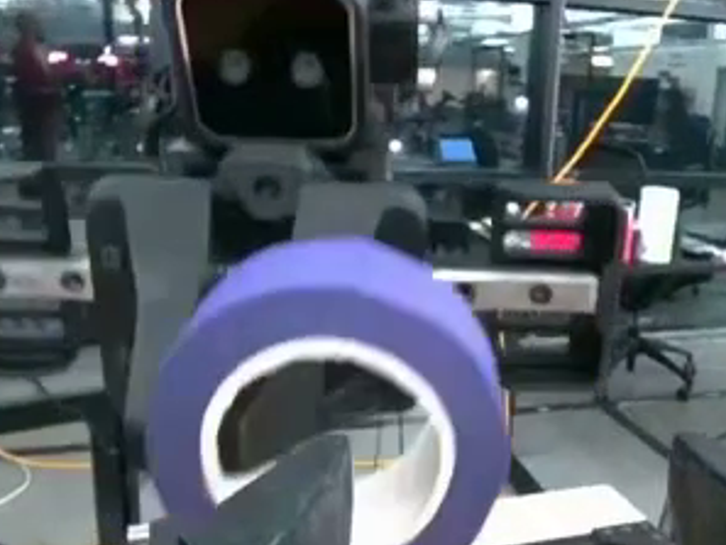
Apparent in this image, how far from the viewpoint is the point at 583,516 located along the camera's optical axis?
765 millimetres

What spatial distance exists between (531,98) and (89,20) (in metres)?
2.017

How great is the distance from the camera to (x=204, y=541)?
73mm

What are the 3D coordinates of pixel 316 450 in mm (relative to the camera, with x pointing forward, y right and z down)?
(99, -6, 22)

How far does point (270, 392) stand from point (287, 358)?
2.3 cm

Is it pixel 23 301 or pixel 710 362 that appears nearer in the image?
pixel 23 301

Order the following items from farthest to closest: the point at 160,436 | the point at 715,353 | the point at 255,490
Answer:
the point at 715,353
the point at 160,436
the point at 255,490

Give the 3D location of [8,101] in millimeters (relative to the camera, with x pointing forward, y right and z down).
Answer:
(3647, -1518, -733)

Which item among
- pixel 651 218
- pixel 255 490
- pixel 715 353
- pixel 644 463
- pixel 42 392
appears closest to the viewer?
pixel 255 490

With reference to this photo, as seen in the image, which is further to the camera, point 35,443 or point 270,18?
point 35,443

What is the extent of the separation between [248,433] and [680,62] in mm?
4187

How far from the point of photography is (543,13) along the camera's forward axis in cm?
372.0

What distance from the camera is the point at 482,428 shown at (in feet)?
0.423

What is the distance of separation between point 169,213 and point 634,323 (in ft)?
13.005

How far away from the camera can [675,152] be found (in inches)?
154.19

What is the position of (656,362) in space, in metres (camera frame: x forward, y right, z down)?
(3.980, 1.542, 0.472)

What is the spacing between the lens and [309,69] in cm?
21.2

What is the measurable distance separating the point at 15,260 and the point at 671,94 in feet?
13.437

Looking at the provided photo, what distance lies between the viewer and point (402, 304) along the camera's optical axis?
12.5 centimetres

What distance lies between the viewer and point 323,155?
8.85 inches

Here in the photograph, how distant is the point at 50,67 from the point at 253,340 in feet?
12.732

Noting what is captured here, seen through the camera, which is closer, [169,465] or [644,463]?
[169,465]

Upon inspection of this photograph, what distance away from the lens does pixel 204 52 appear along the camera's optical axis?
8.21 inches
